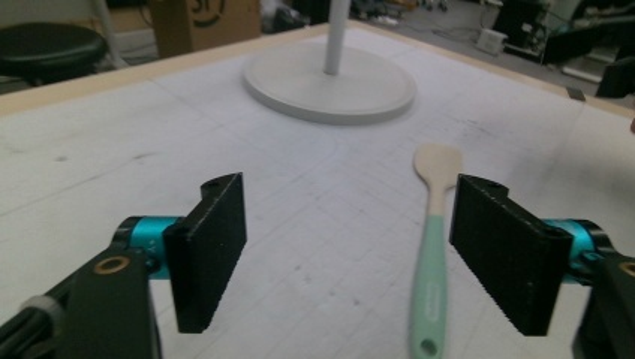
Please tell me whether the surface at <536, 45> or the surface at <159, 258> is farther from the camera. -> The surface at <536, 45>.
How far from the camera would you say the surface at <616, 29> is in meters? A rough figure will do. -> 0.25 m.
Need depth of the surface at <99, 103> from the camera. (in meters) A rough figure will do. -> 0.31 m.
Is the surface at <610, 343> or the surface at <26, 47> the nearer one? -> The surface at <610, 343>.
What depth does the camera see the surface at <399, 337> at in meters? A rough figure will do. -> 0.17 m.
